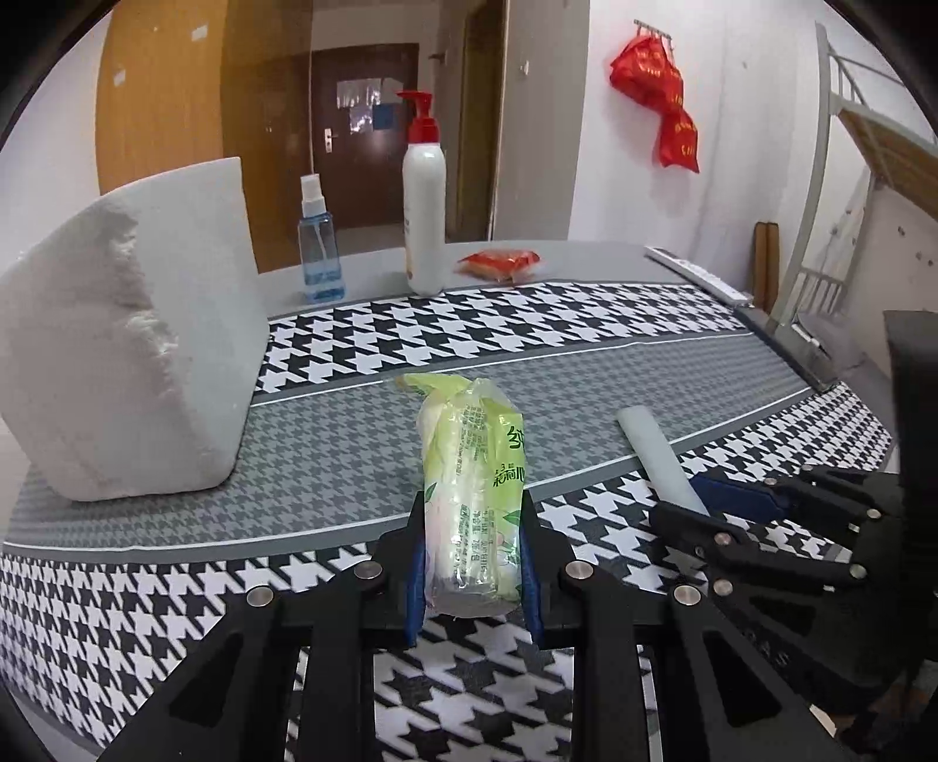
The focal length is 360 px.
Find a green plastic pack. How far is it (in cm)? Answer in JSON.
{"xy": [470, 429], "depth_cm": 11.5}
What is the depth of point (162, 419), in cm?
12.2
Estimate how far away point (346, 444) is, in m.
0.194
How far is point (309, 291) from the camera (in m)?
0.318
